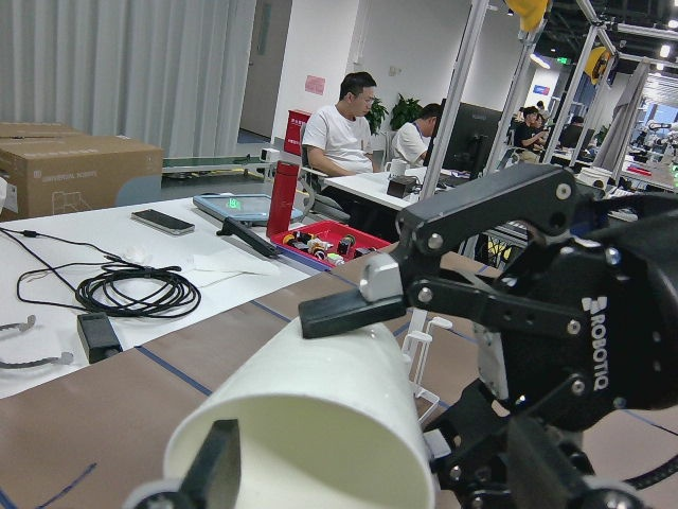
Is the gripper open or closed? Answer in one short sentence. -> The gripper is partly open, with its fingers around a white cylindrical object.
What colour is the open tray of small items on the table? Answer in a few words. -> Red
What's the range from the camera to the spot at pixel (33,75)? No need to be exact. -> 313 cm
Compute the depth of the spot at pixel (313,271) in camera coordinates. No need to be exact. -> 125 cm
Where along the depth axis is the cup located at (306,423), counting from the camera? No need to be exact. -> 18 cm
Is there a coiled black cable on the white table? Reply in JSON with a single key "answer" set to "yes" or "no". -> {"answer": "yes"}
